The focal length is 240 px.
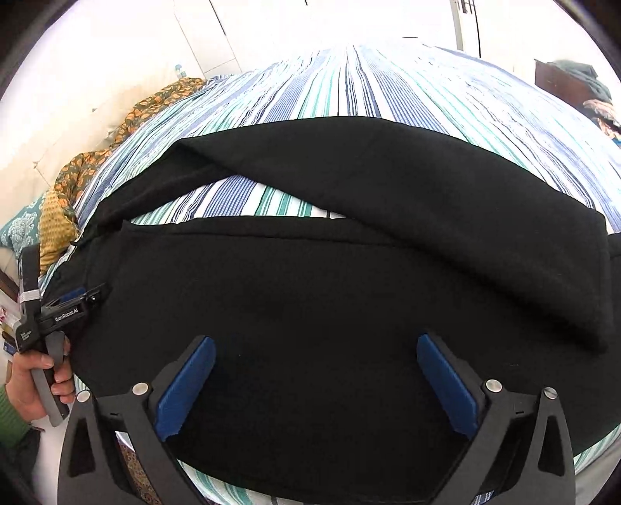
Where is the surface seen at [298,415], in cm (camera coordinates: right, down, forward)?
(-0.7, 6.8, 9.4)

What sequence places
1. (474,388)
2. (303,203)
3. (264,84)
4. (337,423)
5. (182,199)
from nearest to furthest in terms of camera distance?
(474,388) < (337,423) < (303,203) < (182,199) < (264,84)

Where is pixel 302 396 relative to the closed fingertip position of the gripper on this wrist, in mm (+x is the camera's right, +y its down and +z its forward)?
(-7, 23, -30)

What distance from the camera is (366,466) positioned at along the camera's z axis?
7.3cm

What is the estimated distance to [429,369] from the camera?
0.088 metres

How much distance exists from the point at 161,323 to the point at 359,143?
0.213 meters

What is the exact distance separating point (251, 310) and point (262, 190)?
0.409ft

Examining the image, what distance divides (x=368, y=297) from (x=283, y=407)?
0.069 metres

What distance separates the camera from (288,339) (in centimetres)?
11.8

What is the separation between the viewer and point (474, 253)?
10.6cm

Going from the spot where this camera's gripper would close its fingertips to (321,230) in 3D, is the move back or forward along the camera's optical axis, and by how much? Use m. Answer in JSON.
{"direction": "forward", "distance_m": 0.022}

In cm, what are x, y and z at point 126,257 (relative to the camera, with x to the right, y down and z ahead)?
(-20.9, -1.1, 20.4)

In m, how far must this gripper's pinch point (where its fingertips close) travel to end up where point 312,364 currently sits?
0.024

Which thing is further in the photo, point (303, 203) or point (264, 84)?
point (264, 84)

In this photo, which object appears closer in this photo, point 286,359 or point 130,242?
point 286,359

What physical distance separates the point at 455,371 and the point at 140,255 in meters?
0.265

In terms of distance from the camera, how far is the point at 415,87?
285 millimetres

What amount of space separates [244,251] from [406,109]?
0.876 ft

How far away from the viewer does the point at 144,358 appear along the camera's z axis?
0.398ft

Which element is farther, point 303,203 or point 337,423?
point 303,203

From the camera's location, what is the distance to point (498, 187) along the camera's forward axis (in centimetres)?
12.4

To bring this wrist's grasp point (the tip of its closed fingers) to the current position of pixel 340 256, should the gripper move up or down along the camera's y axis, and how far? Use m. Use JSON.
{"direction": "up", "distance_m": 0.042}

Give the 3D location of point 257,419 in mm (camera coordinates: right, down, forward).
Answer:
(-27, 73, 96)

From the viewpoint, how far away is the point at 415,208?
13.6cm

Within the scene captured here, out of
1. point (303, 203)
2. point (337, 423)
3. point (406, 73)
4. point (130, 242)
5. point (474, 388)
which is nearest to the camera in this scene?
point (474, 388)

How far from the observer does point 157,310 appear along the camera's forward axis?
14.4 centimetres

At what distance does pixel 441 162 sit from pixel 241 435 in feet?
0.702
